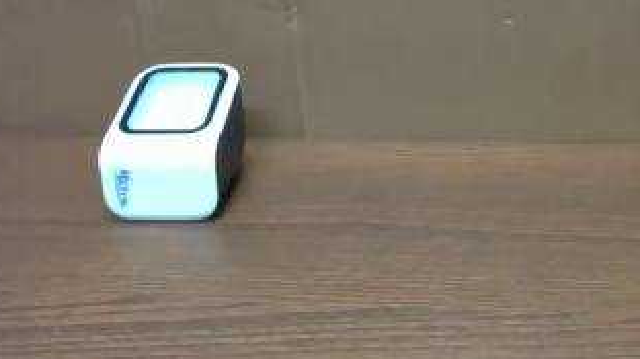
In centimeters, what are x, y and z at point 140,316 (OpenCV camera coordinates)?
(-10.7, 8.4, 42.9)

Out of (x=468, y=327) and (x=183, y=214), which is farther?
(x=183, y=214)

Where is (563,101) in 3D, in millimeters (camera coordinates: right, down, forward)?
(226, -73, 593)

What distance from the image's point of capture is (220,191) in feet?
1.735

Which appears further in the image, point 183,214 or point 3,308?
point 183,214

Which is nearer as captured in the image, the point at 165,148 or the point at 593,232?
the point at 593,232

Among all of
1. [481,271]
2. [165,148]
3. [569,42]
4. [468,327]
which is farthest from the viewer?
[569,42]

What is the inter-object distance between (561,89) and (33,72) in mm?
518

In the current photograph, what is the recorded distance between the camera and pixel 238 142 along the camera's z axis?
1.883 feet

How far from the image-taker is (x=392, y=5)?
590 millimetres

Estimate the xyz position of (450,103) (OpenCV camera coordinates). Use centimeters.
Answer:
(12.5, -7.2, 62.0)

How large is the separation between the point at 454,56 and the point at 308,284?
10.71 inches

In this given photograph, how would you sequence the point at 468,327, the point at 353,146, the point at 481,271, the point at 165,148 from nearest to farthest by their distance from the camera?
the point at 468,327, the point at 481,271, the point at 165,148, the point at 353,146

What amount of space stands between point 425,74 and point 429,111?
0.121ft

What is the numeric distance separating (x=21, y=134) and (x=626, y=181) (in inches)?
24.00

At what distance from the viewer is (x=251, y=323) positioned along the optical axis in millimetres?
410

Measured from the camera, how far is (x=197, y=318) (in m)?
0.421

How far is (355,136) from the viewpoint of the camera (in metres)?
0.659

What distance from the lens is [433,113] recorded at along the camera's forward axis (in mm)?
629

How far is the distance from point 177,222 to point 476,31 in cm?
30.2

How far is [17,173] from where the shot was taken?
642 millimetres

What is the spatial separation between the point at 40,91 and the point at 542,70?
1.641 feet

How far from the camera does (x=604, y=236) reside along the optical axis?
1.485 ft
